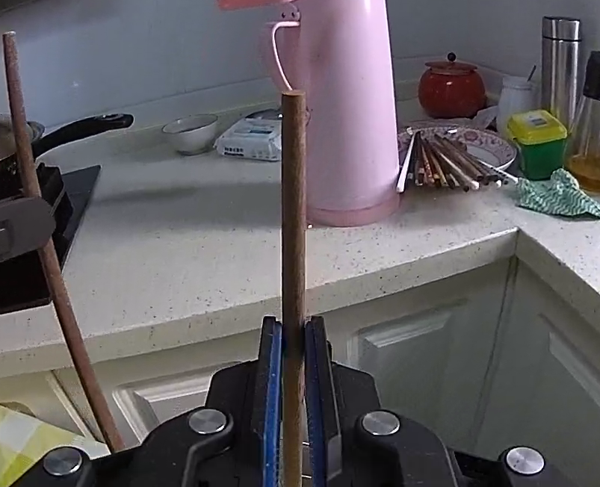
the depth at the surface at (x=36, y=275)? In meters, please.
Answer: Its depth is about 0.536 meters.
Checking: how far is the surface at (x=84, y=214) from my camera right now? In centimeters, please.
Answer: I'd say 68.5 centimeters.
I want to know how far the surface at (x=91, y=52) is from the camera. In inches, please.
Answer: Around 32.4 inches.
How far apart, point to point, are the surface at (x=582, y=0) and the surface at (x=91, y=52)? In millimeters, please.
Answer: My estimate is 912 millimeters.
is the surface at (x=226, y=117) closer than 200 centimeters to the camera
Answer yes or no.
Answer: yes
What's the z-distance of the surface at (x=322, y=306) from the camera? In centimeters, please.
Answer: Roughly 48.4 centimeters from the viewpoint.
